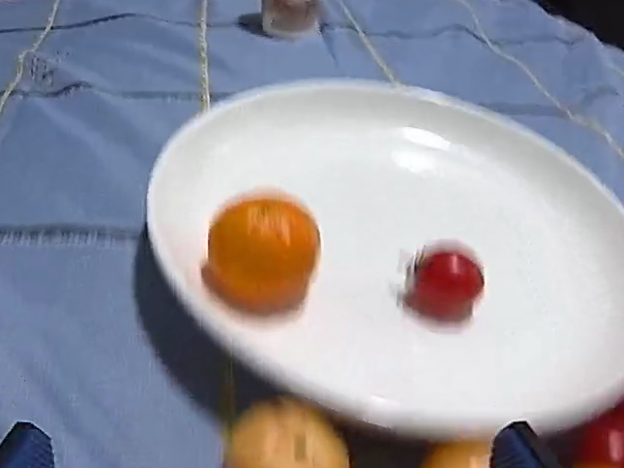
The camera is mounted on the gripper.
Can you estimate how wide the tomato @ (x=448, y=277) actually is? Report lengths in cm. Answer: 3.4 cm
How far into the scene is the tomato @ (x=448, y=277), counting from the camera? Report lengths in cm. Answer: 25.2 cm
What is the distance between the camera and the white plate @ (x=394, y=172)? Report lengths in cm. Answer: 34.6 cm
